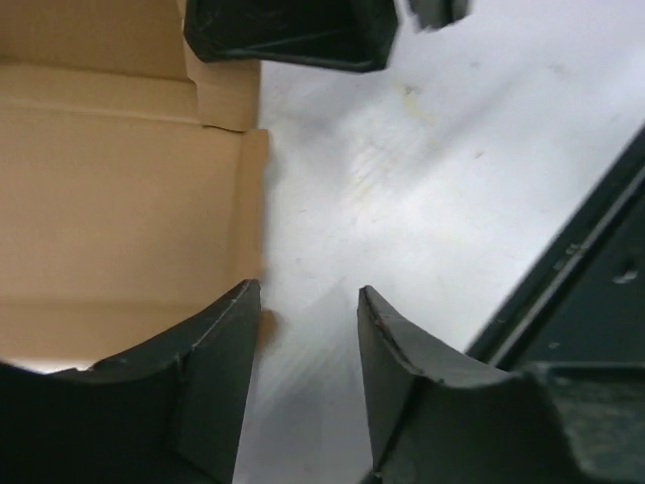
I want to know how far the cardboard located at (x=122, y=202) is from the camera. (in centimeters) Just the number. 17
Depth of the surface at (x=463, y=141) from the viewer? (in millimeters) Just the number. 205
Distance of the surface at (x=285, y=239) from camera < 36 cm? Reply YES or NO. YES
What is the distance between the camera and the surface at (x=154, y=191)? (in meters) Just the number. 0.17
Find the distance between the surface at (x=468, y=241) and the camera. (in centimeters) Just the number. 19
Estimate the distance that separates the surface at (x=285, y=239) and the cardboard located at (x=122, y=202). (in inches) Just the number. 3
